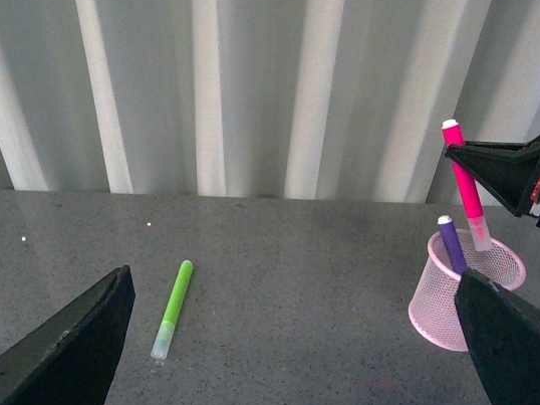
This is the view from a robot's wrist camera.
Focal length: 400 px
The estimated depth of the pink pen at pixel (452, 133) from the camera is 337 mm.
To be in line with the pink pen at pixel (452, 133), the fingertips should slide 158 mm to the right.
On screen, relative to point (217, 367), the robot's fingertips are higher.
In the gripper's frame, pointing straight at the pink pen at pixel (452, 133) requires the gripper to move down.
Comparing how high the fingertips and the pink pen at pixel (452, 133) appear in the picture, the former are lower.
